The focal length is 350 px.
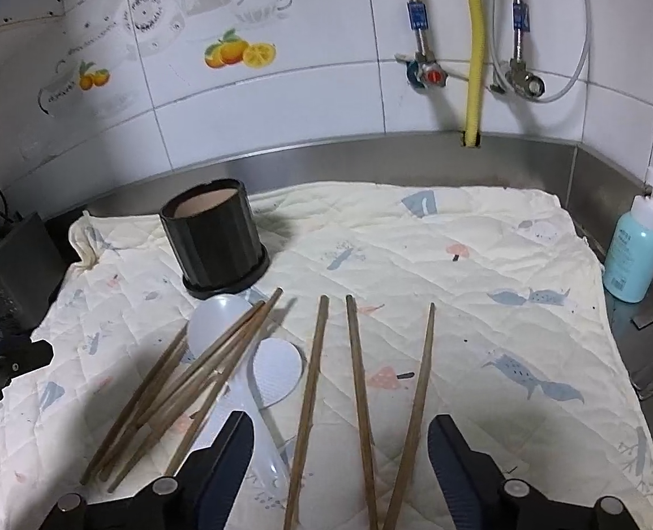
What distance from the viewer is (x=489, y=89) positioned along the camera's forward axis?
41.4 cm

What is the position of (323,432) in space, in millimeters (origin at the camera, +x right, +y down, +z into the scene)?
(-3, 123, 235)

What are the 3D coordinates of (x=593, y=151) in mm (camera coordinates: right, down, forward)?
(396, -196, 393)

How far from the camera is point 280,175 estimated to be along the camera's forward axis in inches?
19.29

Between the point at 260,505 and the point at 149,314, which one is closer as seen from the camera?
the point at 260,505

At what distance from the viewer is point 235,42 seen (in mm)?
399

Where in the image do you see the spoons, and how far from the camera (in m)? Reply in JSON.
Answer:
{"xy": [275, 370], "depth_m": 0.287}

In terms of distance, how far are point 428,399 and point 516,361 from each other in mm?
88

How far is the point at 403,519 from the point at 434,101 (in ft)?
1.599

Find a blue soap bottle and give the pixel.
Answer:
(634, 252)

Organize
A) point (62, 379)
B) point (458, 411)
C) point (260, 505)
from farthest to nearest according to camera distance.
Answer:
point (62, 379) → point (458, 411) → point (260, 505)

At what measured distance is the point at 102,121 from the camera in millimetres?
453

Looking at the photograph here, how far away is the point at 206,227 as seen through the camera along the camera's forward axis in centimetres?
34.7

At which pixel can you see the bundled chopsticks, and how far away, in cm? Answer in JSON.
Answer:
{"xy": [190, 382], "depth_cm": 29.2}

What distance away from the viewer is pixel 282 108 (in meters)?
0.458

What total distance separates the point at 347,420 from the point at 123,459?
0.202 meters

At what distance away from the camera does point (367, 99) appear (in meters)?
0.446

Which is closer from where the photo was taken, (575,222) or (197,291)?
(197,291)

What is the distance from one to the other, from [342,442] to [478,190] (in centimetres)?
39.1

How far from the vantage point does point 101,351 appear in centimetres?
34.9
